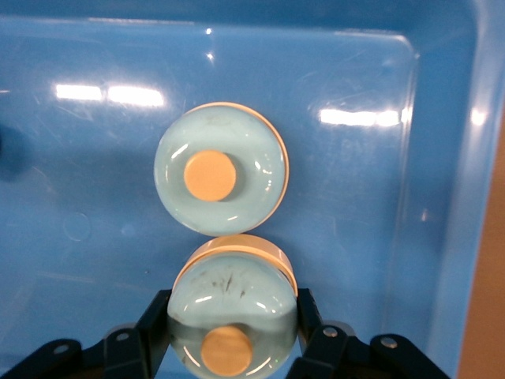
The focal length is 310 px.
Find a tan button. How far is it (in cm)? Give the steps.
Pixel: (209, 171)
Edge pixels: (184, 175), (235, 175)
Size in the image = 235 - 184 = 51 px
True size ≈ 2.0 cm
Depth = focal length * true size / size in the image = 310 * 2.0 / 51 = 12.2 cm
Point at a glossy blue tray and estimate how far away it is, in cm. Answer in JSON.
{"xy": [379, 92], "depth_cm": 14.8}
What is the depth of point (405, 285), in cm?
15.1
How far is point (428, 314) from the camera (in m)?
0.14
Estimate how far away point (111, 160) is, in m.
0.16
